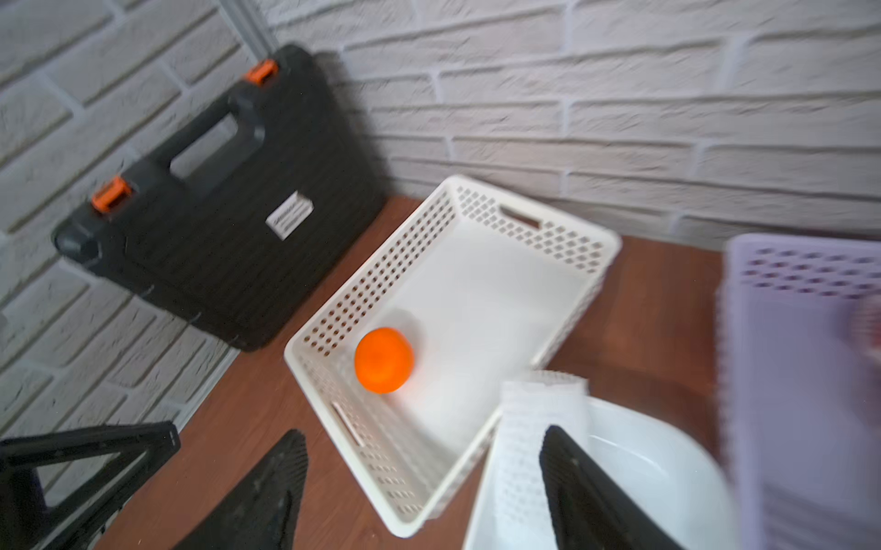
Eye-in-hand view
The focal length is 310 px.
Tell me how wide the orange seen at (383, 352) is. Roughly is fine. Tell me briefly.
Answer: 72 millimeters, roughly.
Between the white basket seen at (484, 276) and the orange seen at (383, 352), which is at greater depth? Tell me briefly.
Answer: The white basket, I'd say.
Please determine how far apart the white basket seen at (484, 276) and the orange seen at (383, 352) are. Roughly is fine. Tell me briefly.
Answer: approx 176 millimeters
